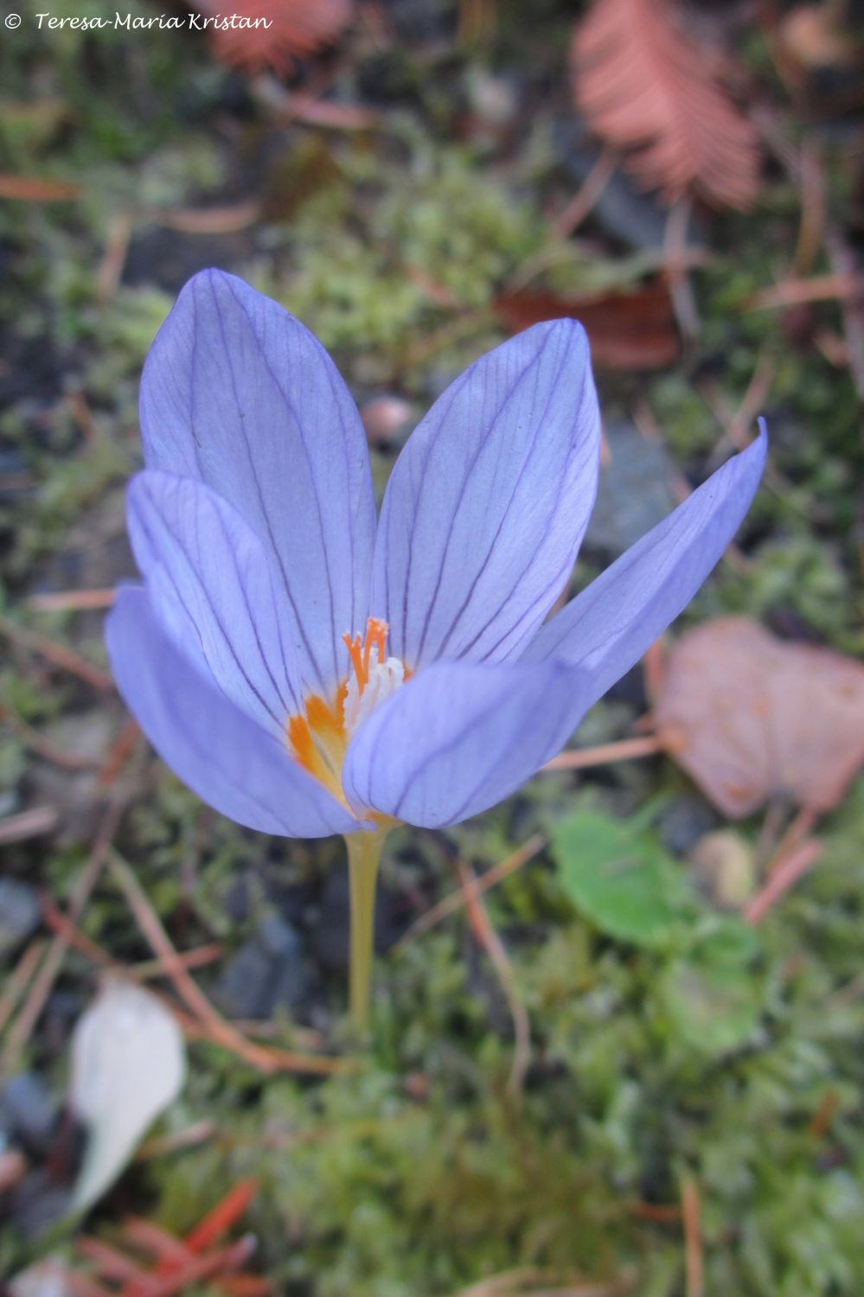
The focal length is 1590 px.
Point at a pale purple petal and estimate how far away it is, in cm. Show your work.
Pixel: (270, 449)
Edges: (192, 282), (344, 671)
Span in pixels = √((344 − 192)² + (671 − 282)²) = 418 px
Actual span ≈ 4.0 cm
Distance from the camera = focal length × actual span / span in pixels = 1590 × 4.0 / 418 = 15.2 cm
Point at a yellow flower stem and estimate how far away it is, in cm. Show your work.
Pixel: (363, 918)
Edges: (358, 1035), (366, 833)
Span in pixels = √((366 − 358)² + (1035 − 833)²) = 202 px
Actual span ≈ 2.1 cm
Distance from the camera = focal length × actual span / span in pixels = 1590 × 2.1 / 202 = 16.5 cm
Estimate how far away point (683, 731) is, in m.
0.207
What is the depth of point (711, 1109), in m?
0.188
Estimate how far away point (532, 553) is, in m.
0.154
